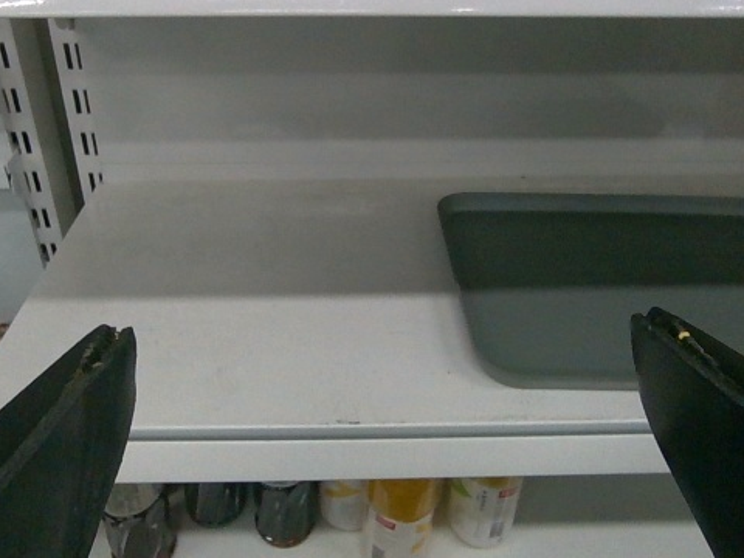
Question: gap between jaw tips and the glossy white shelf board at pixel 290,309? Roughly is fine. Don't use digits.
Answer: Fifteen inches.

